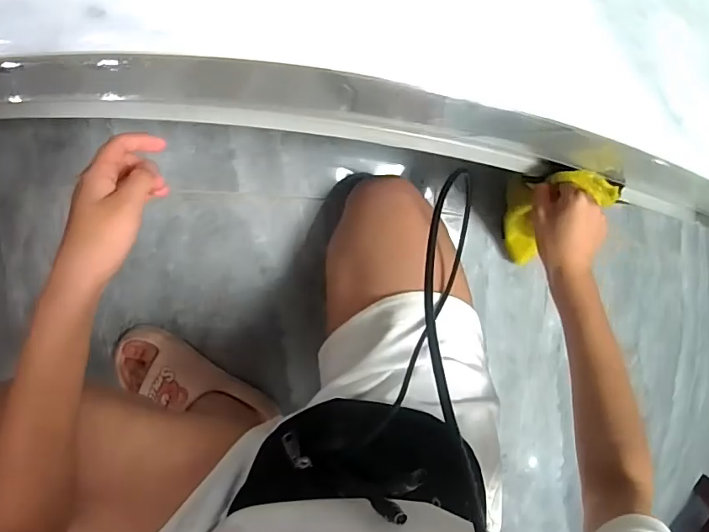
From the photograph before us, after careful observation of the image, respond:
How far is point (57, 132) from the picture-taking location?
571 millimetres

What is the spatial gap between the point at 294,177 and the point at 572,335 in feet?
1.27

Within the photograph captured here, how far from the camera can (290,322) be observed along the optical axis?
691 mm

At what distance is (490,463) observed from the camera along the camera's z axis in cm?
46.1

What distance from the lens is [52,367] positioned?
28.1cm

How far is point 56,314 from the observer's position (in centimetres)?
28.3

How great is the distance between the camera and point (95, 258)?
0.29 meters

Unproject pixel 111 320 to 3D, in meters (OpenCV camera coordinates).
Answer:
(-0.322, 0.071, 0.634)

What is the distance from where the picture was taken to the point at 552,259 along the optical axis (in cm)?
47.6

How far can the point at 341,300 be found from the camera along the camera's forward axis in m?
0.56

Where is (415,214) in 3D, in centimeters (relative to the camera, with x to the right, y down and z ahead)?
(6.9, -5.7, 57.4)

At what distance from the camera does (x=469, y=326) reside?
1.739 ft

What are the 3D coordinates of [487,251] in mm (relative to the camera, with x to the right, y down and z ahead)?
(198, -24, 752)
